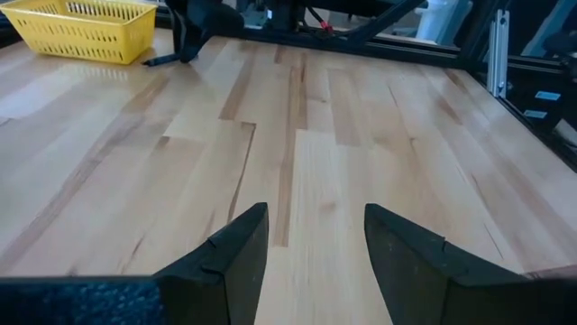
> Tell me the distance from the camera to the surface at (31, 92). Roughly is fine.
around 317 mm
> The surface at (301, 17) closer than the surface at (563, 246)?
no
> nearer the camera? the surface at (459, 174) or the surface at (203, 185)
the surface at (203, 185)
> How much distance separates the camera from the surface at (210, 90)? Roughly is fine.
around 369 mm
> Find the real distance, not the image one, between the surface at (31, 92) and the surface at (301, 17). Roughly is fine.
around 426 mm
